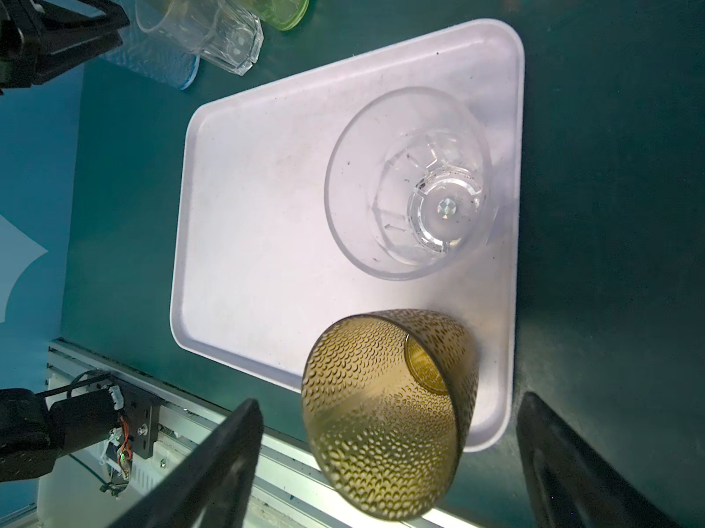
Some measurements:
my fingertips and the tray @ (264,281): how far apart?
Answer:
Around 240 mm to the tray.
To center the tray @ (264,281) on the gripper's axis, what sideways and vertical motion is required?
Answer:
Go 118 mm to the left and 82 mm down.
